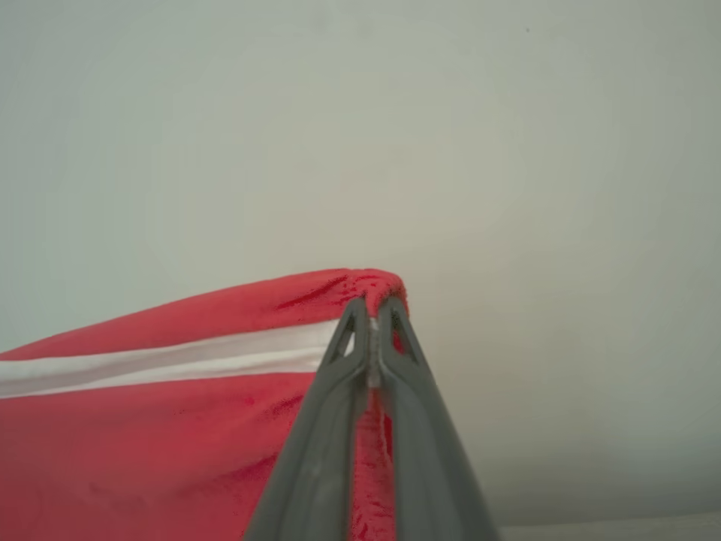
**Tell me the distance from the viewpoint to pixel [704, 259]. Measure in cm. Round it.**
27 centimeters

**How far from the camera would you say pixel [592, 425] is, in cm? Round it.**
35 centimeters

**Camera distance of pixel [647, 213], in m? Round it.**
0.28 meters

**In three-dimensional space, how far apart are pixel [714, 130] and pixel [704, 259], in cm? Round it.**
10 centimeters

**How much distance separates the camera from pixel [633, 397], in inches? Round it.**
13 inches

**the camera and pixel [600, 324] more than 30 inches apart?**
no

